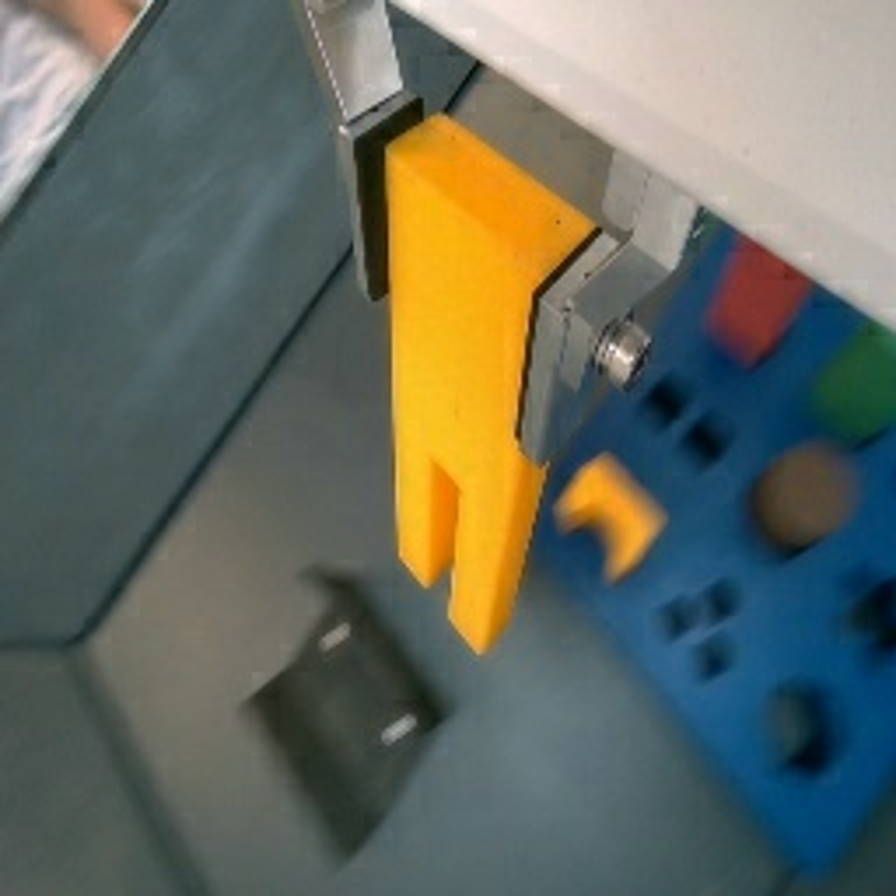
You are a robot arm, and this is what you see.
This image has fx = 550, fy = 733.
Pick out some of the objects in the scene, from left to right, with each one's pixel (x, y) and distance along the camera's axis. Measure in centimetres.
blue peg board: [715, 621]; 34.3 cm
red block: [761, 295]; 32.2 cm
brown round peg: [806, 495]; 29.8 cm
green block: [855, 393]; 31.0 cm

